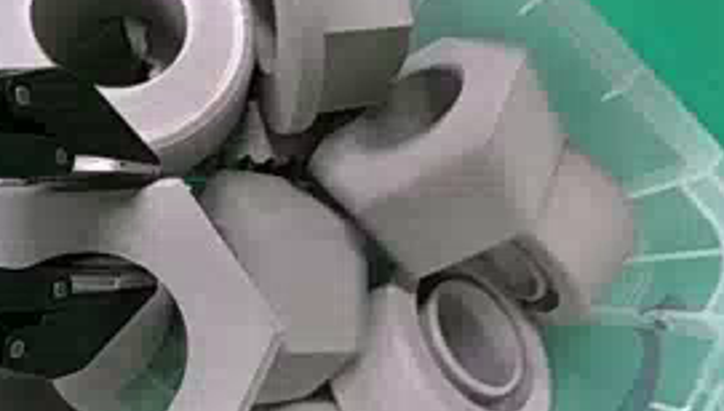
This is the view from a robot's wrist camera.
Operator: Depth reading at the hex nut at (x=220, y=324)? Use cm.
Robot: It's about 15.0 centimetres away.
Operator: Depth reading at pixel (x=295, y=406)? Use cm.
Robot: It's about 24.9 centimetres away.
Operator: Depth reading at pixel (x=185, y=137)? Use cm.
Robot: It's about 21.3 centimetres away.
